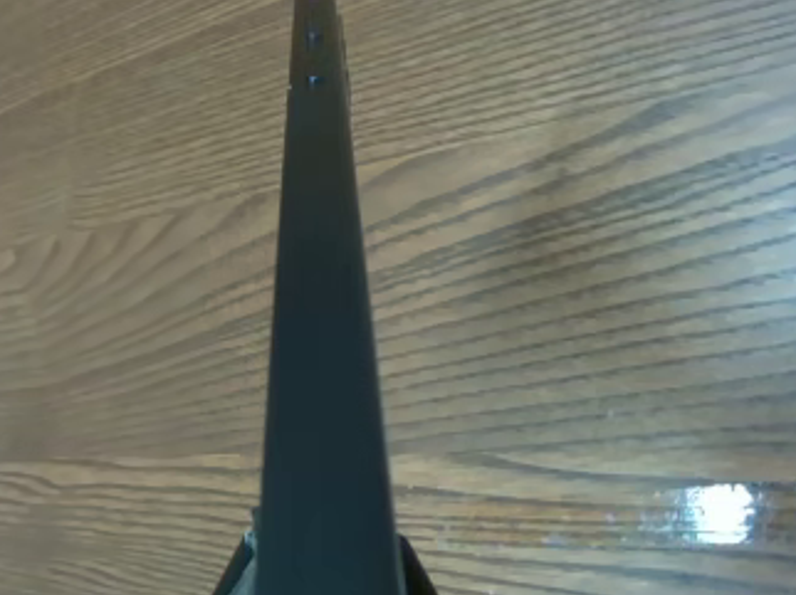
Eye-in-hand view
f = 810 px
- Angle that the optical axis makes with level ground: 60 deg
